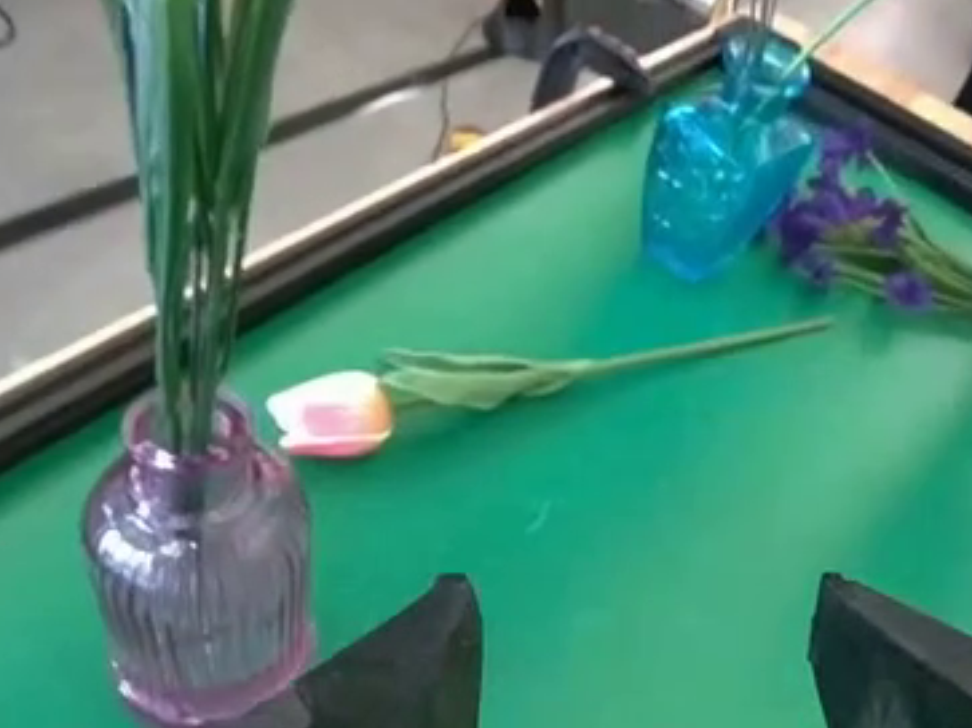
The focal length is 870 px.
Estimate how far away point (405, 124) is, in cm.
207.5
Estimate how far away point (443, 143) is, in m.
2.068
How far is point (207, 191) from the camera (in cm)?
16.5
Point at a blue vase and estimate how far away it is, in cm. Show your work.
Pixel: (732, 145)
Edge pixels: (648, 252), (795, 68)
Size in the image = √((795 - 648)² + (252 - 68)²) = 236 px
Real size ≈ 12.6 cm
Depth = focal length · real size / size in the image = 870 · 12.6 / 236 = 46.4 cm
